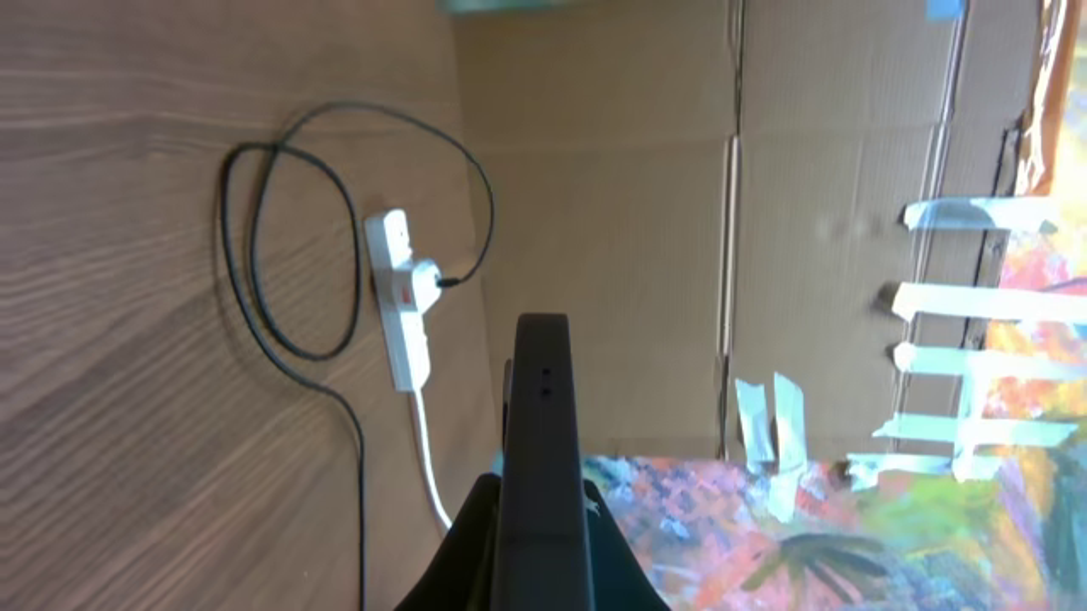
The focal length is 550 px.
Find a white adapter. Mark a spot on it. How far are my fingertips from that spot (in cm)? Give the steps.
Where the fingertips would meet: at (539, 501), depth ~ 9.5 cm
White adapter: at (405, 279), depth ~ 58.1 cm
Forward = object depth - fingertip depth = 58.1 - 9.5 = 48.6 cm
Right of the fingertips ~ -14.6 cm
Down from the fingertips ~ -6.3 cm
Straight-line distance = sqrt(forward**2 + right**2 + down**2) = sqrt(48.6**2 + (-14.6)**2 + (-6.3)**2) = 51.1 cm
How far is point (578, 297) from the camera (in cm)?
100.2
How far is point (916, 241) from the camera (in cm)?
89.4
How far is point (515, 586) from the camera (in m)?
0.063
